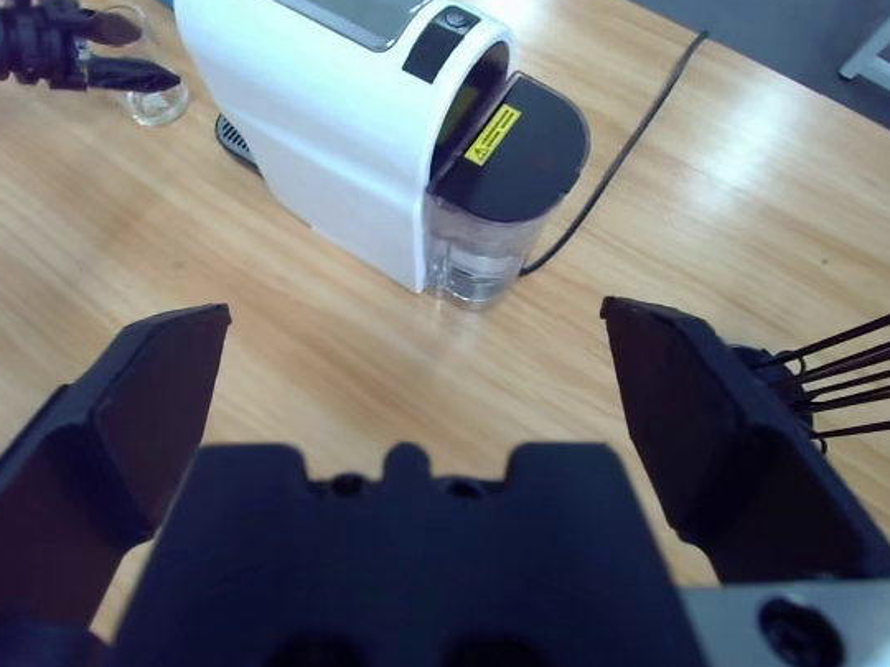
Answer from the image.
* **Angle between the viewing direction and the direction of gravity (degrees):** 17°
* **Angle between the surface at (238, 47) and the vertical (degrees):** 24°
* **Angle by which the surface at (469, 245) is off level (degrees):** 87°
